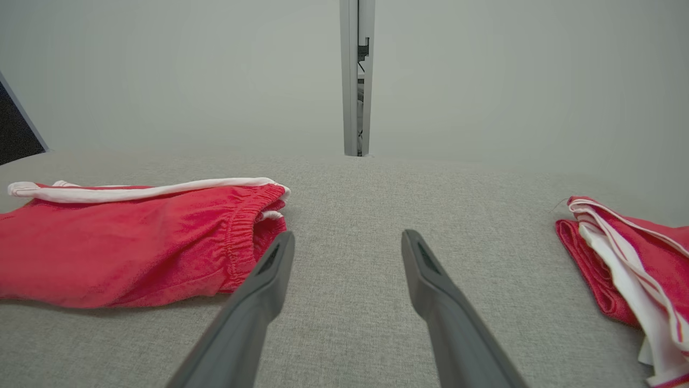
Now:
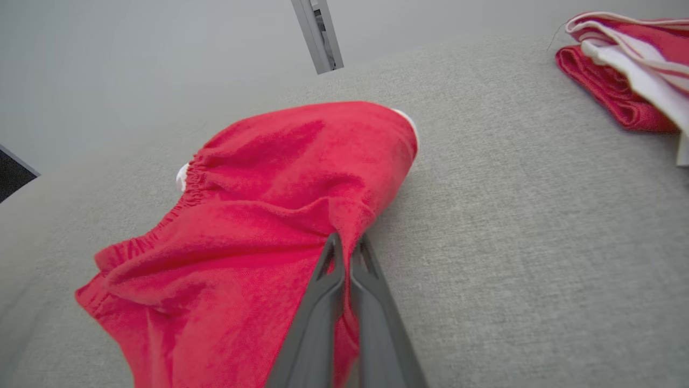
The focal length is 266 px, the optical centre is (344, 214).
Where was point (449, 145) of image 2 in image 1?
[460, 282]
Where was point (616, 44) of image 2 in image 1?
[605, 235]
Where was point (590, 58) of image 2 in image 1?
[584, 239]
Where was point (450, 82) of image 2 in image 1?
[466, 215]
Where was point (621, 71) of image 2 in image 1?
[607, 264]
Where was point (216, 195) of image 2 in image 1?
hidden
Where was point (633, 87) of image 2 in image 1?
[614, 281]
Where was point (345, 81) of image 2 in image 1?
[376, 178]
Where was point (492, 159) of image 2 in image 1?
[494, 309]
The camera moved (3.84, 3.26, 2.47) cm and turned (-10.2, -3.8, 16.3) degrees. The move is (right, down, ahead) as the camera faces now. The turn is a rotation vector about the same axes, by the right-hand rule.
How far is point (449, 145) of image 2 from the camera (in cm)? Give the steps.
Match in image 1: (460, 282)
Lens distortion: small
Corrected for the turn = (460, 282) rotated by (10.2, 3.8, -16.3) degrees = (487, 197)
Parallax in y = 197 - 145 = 52 px
Pixels from centre = 197 - 214 = -17 px
Depth = (focal length * move down - pixels from centre * move ahead) / parallax = (266 * 3.26 - (-17) * 2.47) / 52 = (867.16 - (-41.99)) / 52 = 909.15 / 52 = 17.5 cm
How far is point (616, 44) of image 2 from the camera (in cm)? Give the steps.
Match in image 1: (605, 235)
Lens distortion: too large to triangulate
Depth ~ 16.2 cm
